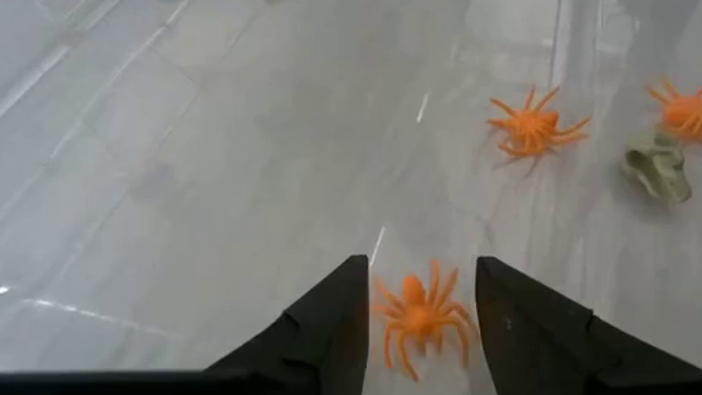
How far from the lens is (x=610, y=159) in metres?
0.140

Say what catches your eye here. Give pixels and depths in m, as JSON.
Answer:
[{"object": "skull", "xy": [658, 169], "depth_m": 0.125}]

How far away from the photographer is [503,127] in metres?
0.153

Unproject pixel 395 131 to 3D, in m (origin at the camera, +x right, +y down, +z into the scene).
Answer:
(0.016, -0.023, 0.159)

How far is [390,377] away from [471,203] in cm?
5.6

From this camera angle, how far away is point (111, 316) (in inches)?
5.24

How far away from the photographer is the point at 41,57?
0.208 m

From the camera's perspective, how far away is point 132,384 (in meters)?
0.036

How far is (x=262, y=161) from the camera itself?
15.9 cm

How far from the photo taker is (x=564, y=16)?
183 millimetres

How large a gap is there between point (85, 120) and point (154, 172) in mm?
45

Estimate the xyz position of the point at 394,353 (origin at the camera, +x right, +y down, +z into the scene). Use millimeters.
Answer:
(11, 39, 116)

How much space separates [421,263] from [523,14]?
123mm

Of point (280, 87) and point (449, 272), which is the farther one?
point (280, 87)

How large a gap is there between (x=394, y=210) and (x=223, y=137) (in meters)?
0.069

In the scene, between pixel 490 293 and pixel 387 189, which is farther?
pixel 387 189

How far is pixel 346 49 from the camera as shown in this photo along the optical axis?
18.8 cm

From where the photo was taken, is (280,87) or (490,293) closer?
(490,293)
